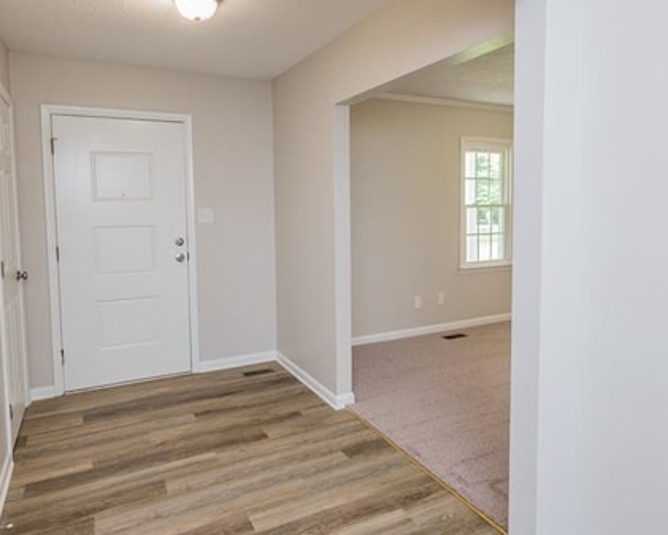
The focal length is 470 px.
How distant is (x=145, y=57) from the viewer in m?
3.27

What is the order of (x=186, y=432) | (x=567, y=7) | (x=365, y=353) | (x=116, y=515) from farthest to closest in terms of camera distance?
(x=365, y=353), (x=186, y=432), (x=116, y=515), (x=567, y=7)

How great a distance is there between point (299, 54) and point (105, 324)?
2507 mm

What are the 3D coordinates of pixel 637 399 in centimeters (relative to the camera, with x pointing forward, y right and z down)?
(151, 95, 41)

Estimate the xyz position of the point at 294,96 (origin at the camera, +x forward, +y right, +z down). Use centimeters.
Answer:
(356, -31, -135)

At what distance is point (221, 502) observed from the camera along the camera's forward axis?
230cm

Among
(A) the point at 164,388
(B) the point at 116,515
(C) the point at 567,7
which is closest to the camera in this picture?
(C) the point at 567,7

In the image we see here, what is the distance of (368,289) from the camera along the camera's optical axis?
4.67m

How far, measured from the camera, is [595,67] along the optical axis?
1.49 meters

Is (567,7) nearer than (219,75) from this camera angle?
Yes

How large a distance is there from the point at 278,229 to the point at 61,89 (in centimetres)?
192

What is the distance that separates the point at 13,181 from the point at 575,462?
353 cm

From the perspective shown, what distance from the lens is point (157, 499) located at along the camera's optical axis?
2.33 metres

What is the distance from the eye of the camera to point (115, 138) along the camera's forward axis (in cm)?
347

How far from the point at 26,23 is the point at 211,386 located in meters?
2.70

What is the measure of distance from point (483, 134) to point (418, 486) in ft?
12.8

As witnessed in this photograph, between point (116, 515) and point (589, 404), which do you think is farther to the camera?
point (116, 515)

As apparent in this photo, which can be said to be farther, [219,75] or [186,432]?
[219,75]

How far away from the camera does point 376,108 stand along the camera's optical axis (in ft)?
14.4

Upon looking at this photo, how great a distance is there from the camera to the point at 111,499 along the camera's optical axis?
2333 mm

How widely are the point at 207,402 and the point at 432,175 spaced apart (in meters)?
3.06

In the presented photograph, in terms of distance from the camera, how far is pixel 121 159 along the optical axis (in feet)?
11.5

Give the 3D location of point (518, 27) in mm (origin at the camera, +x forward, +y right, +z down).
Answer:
(1556, 632, -828)
